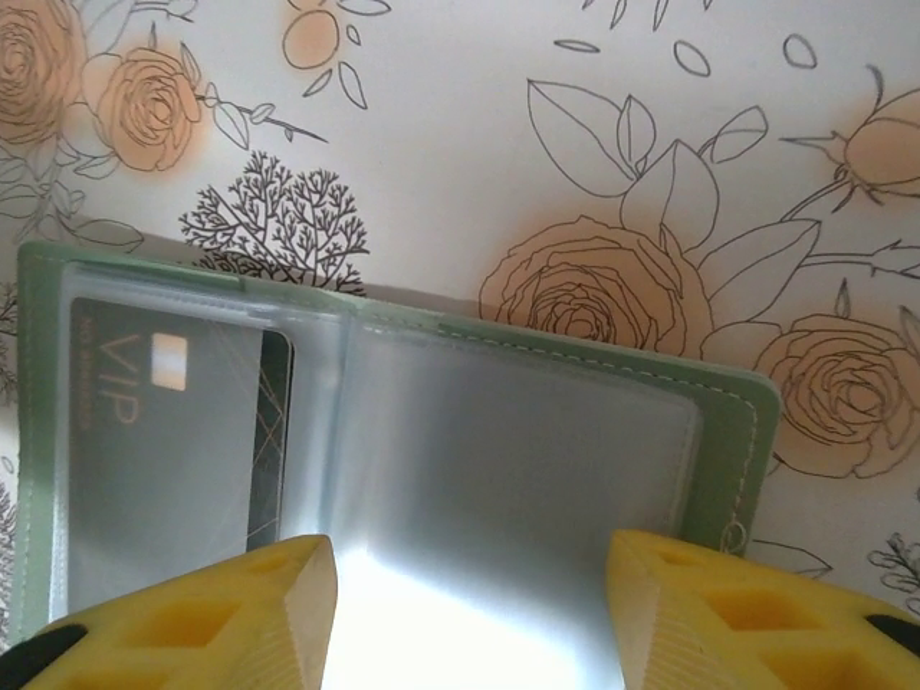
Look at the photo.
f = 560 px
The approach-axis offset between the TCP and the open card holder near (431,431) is 0.02 m.
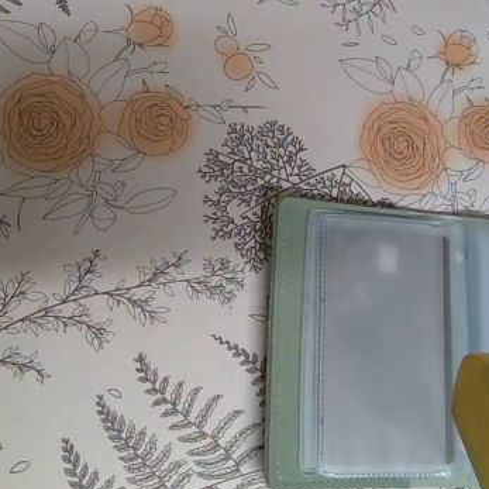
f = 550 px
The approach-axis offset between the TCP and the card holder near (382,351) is 0.09 m.
